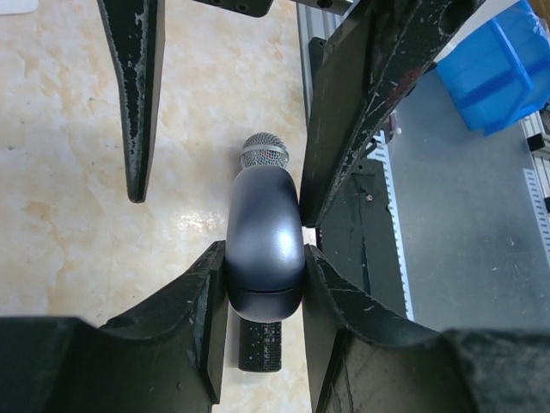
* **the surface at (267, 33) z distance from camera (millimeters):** 487
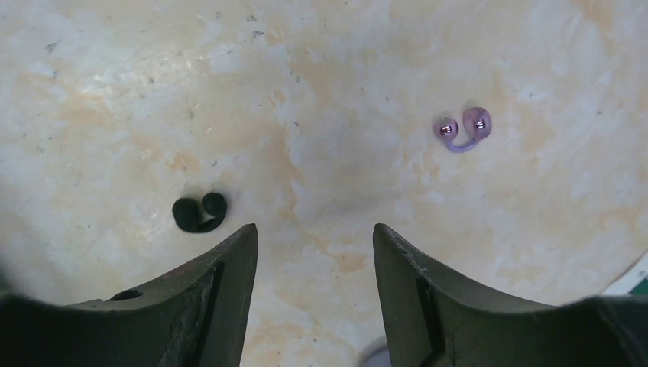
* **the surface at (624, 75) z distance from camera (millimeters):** 205
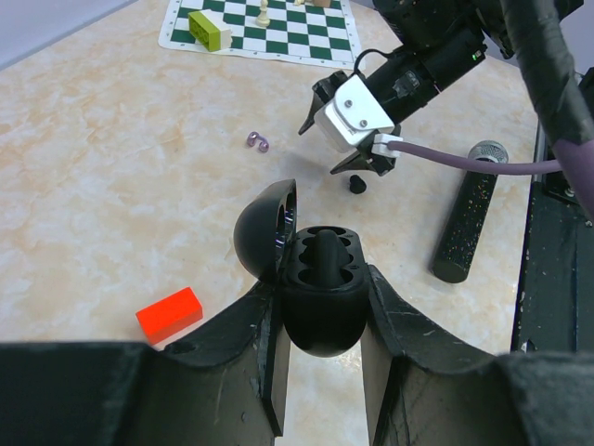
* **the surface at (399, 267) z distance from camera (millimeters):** 442
